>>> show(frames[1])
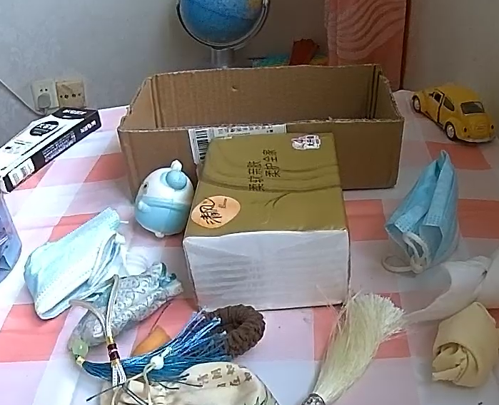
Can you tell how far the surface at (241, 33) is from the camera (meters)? 1.236
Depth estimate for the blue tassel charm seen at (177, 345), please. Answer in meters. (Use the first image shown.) 0.288
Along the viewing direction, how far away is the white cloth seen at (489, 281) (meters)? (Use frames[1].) 0.285
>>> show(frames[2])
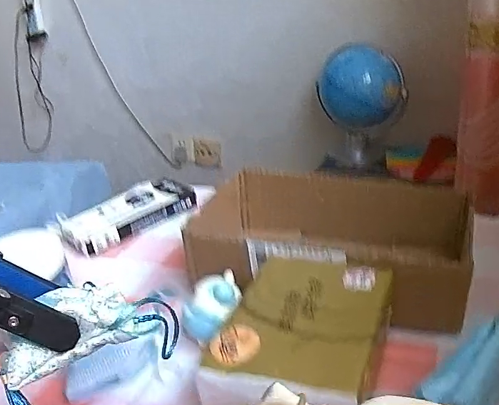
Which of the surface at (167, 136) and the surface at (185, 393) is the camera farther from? surface at (167, 136)
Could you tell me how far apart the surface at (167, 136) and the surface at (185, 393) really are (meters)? 1.344
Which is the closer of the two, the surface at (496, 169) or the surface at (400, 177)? surface at (496, 169)
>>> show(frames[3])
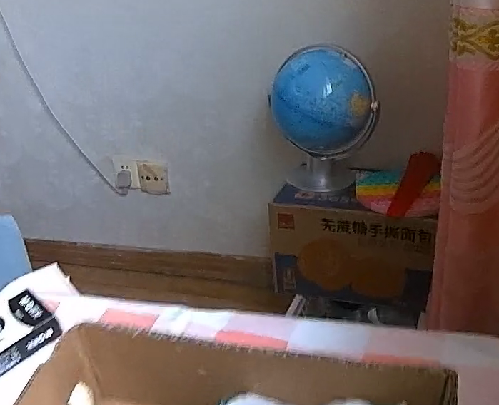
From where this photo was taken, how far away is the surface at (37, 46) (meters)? 1.324
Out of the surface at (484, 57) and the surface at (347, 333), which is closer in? surface at (347, 333)
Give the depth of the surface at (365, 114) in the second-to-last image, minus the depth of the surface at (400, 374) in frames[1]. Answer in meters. 0.917
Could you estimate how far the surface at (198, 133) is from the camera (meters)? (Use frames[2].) 1.591
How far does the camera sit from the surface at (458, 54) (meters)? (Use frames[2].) 1.229
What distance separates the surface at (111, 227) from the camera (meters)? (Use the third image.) 1.507
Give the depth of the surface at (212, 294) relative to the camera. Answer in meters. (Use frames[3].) 1.380
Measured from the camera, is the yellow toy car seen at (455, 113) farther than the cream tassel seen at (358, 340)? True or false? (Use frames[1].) true
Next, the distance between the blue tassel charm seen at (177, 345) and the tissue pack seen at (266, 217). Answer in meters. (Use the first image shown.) 0.088
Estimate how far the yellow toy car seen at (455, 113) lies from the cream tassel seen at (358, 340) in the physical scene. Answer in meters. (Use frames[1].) 0.314
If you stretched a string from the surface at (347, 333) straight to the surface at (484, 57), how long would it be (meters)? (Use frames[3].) 0.425
